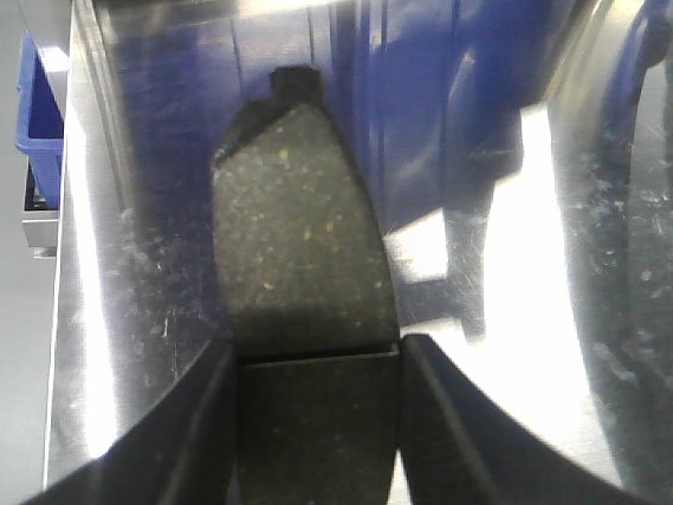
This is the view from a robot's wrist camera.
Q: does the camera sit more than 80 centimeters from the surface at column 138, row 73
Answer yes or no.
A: No
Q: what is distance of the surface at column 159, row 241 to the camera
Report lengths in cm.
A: Looks like 38.7 centimeters.
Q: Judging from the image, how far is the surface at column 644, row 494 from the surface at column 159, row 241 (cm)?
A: About 32.6 centimeters apart.
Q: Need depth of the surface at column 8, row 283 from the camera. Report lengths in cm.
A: It's roughly 113.7 centimeters from the lens.
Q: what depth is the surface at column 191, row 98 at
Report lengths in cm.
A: The surface at column 191, row 98 sits about 46.4 centimeters away.
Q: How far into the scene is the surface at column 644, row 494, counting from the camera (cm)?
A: The depth is 33.9 centimeters.
